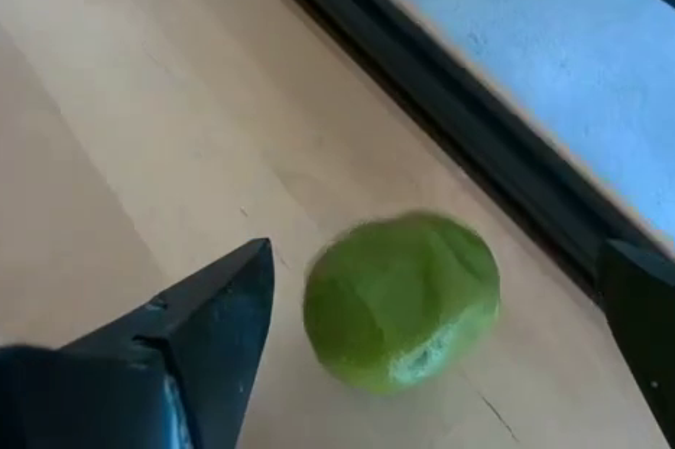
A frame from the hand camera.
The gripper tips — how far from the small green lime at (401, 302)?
0.012 metres
